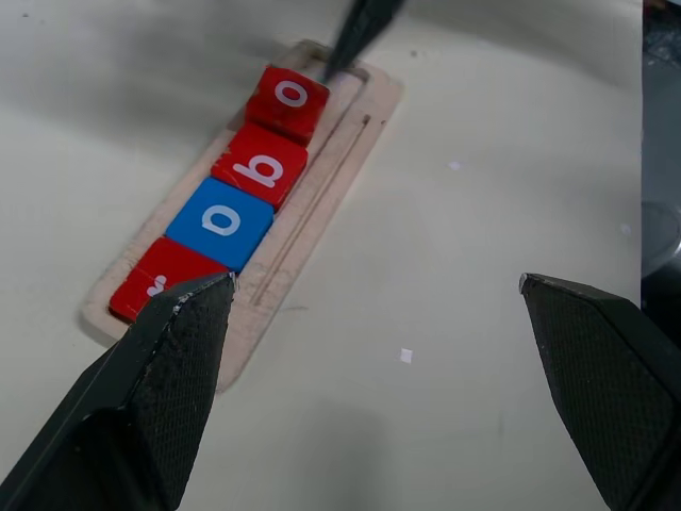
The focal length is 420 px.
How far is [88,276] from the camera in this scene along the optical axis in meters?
0.15

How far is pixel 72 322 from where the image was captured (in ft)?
0.47

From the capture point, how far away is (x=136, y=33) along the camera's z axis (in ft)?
0.66

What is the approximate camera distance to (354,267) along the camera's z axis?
16.9 centimetres

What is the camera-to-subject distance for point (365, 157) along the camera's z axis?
0.19m

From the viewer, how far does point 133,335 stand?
68 millimetres

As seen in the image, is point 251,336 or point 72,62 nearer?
point 251,336

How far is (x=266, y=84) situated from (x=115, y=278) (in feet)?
0.34

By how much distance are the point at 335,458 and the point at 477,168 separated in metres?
0.14

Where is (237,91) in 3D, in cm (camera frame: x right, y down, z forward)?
(-4.8, -7.8, 19.8)

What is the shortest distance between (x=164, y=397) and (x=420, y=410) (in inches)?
4.15

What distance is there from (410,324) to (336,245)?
43 mm

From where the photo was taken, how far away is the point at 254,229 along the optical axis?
163mm

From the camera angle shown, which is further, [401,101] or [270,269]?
[401,101]

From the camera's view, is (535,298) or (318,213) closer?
(535,298)

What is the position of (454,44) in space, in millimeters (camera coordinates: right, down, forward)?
(64, -119, 234)

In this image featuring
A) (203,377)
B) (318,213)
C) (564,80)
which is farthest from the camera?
(564,80)

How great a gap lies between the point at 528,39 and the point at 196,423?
271mm

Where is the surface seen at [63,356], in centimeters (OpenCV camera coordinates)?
(-9.1, 3.3, 13.7)

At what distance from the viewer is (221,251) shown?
15.7 centimetres

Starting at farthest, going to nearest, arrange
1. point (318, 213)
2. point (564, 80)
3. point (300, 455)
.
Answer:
1. point (564, 80)
2. point (318, 213)
3. point (300, 455)

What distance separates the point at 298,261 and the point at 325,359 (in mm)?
40

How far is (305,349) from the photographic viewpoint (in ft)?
0.50
